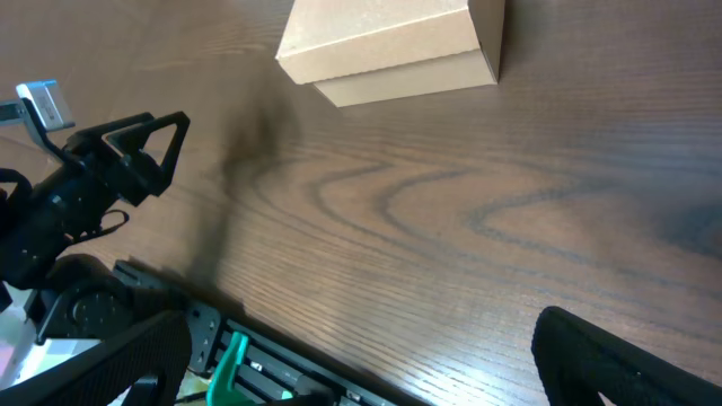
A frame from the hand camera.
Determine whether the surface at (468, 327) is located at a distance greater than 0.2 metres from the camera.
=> yes
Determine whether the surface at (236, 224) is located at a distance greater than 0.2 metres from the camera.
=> yes
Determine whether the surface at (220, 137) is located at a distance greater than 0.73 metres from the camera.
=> no
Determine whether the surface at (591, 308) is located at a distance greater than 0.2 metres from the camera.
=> yes
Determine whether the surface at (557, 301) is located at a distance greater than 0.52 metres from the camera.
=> no
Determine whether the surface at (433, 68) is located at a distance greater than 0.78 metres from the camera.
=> no
